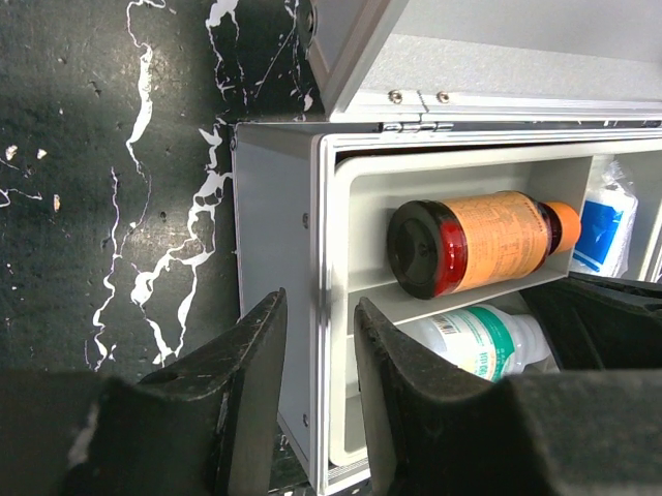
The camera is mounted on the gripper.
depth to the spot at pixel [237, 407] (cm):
6.8
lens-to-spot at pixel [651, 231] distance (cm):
23.8
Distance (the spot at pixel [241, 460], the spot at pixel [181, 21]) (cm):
20.8
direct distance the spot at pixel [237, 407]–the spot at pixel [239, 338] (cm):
3.1
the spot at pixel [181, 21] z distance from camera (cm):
20.1
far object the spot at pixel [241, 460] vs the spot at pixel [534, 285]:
spot at pixel [534, 285]
